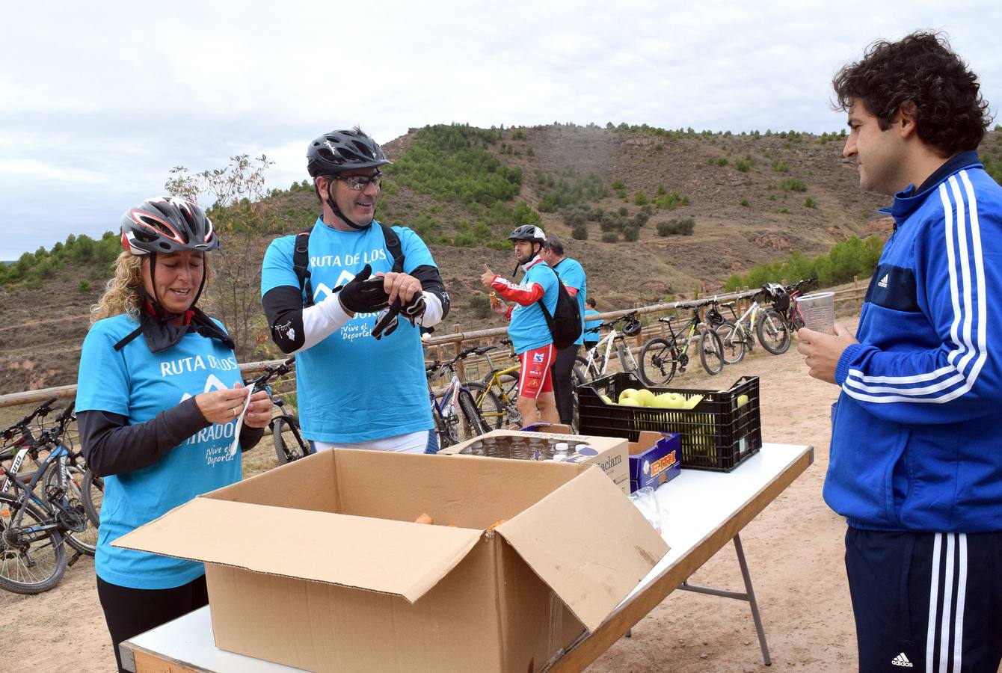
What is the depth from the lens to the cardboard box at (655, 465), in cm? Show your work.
Opposite edges: (654, 431), (655, 489)
True span across the view ≈ 19.6 cm
Span in the image = √((655 - 654)² + (489 - 431)²) = 58 px
Focal length ≈ 750 px
Depth = focal length × true span / span in the image = 750 × 19.6 / 58 = 253.4 cm
